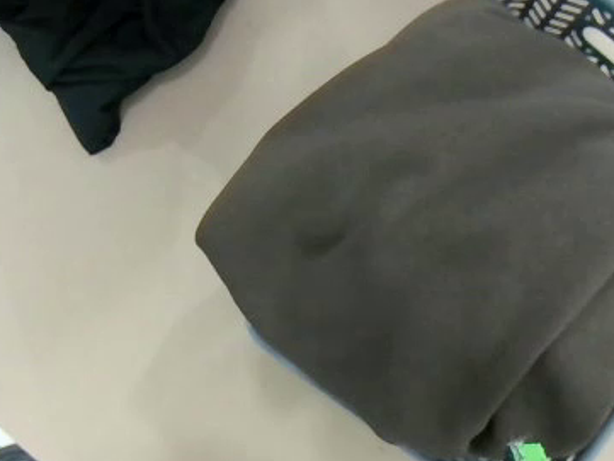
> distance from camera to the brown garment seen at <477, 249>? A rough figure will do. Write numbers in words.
Two hundred thirty-six millimetres.
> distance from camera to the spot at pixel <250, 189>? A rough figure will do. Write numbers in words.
Two hundred ninety-four millimetres.
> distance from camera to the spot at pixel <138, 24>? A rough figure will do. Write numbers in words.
Four hundred thirty millimetres.
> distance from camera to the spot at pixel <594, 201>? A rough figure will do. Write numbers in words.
Two hundred twenty-nine millimetres.
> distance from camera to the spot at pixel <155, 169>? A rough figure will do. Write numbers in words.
Four hundred seventy-six millimetres.
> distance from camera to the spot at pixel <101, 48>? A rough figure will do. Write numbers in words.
Four hundred thirty-six millimetres.
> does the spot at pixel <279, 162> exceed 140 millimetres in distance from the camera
Yes.
